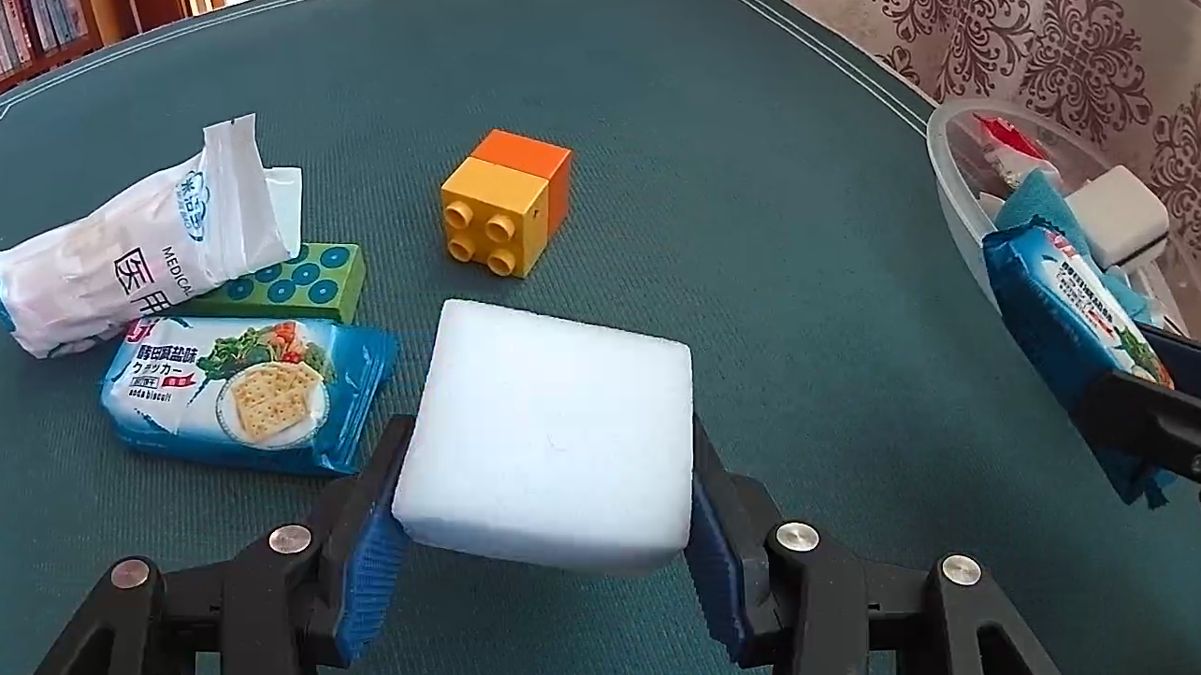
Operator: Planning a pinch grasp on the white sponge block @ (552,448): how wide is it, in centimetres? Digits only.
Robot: 4.8
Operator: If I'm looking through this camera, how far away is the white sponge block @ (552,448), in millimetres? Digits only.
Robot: 92
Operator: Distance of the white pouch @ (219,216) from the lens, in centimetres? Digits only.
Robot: 15.2
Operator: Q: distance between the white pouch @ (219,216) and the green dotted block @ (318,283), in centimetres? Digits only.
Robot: 4.1
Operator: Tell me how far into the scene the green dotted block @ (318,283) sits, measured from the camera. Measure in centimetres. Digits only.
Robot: 17.9
